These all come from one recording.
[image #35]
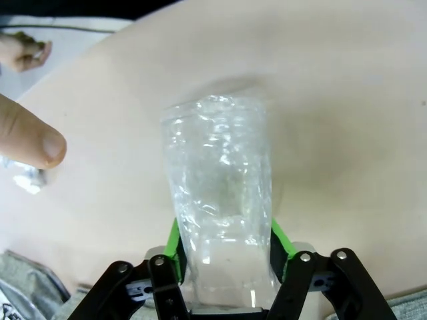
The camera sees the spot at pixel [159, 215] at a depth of 20.8 centimeters.
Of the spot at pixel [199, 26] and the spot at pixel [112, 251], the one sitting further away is the spot at pixel [112, 251].
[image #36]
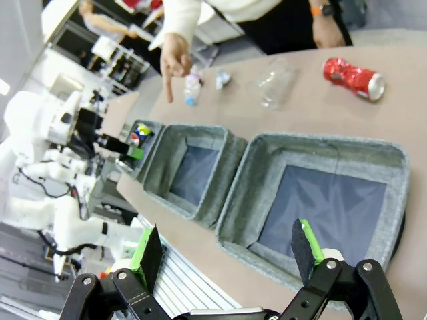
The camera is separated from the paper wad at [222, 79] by 73.4 centimeters.
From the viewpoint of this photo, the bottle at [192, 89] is 83.7 centimeters away.
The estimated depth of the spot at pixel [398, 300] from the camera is 23.0 centimeters.
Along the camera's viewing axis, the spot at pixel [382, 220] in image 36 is 29.4 centimeters out.
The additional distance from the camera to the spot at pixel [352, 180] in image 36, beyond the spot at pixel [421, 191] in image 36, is 8.9 centimeters.
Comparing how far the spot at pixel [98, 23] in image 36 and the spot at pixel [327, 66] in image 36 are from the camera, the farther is the spot at pixel [98, 23] in image 36.
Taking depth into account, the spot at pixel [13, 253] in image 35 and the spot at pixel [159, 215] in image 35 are 50.5 centimeters apart.
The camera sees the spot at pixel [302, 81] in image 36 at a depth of 52.4 centimeters.
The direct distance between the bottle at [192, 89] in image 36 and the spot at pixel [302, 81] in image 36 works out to 42.9 centimeters.
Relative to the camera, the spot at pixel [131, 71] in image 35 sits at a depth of 16.7 centimeters.
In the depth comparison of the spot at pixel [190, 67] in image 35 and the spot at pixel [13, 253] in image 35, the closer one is the spot at pixel [190, 67] in image 35.
